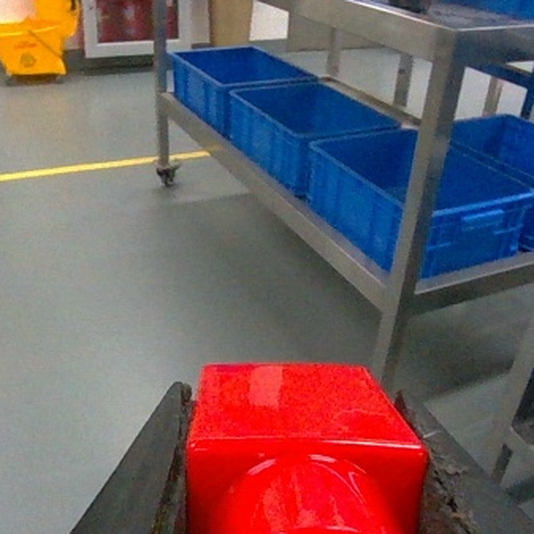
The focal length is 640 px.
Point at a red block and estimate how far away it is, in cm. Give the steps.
Pixel: (306, 465)
Endpoints: (189, 501), (419, 501)
Size in pixels = 419 - 189 = 230 px
True size ~ 3.0 cm
Depth = focal length * true size / size in pixels = 640 * 3.0 / 230 = 8.3 cm
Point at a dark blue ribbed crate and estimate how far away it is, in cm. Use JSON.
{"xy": [465, 209], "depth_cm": 125.5}
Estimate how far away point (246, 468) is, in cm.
8.3
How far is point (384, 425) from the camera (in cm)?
8.6
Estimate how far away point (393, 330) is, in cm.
128.1
